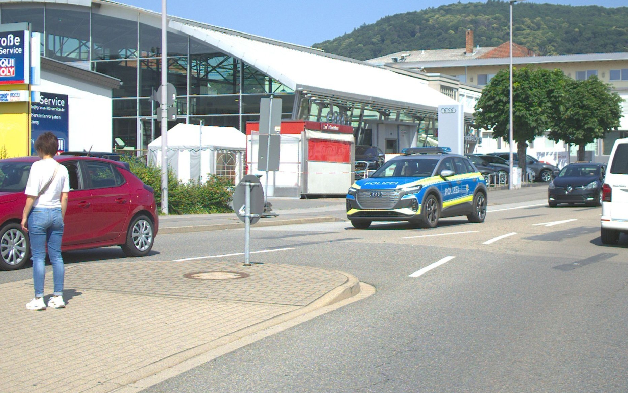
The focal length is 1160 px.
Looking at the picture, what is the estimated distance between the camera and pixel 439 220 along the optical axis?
80.4 feet

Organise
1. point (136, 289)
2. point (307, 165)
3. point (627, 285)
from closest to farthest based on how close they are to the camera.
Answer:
point (136, 289) < point (627, 285) < point (307, 165)

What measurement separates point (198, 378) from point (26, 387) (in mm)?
1198

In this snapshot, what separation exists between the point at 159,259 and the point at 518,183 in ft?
148

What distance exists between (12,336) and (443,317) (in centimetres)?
408

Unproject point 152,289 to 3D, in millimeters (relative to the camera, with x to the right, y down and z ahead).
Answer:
(-1718, 979, 12327)

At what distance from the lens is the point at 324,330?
10374 mm

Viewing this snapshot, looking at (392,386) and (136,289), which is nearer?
(392,386)

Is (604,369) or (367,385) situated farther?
(604,369)

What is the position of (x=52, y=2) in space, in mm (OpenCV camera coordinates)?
(-13935, -10235, 61676)

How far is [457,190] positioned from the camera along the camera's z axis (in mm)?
25186

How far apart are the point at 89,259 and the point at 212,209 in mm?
14112

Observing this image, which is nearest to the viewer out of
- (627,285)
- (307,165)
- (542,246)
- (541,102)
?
(627,285)

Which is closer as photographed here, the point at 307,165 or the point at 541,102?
the point at 307,165

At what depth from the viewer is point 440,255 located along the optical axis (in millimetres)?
17488

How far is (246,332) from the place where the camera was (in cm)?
994

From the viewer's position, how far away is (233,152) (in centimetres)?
4480

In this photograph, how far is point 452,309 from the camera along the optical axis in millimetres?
11718

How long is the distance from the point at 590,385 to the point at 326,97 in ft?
150

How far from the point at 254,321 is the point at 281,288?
184 centimetres

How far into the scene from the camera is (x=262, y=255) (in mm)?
16960

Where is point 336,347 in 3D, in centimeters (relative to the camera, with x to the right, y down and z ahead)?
(19, 123, 957)

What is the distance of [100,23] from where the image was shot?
198 feet
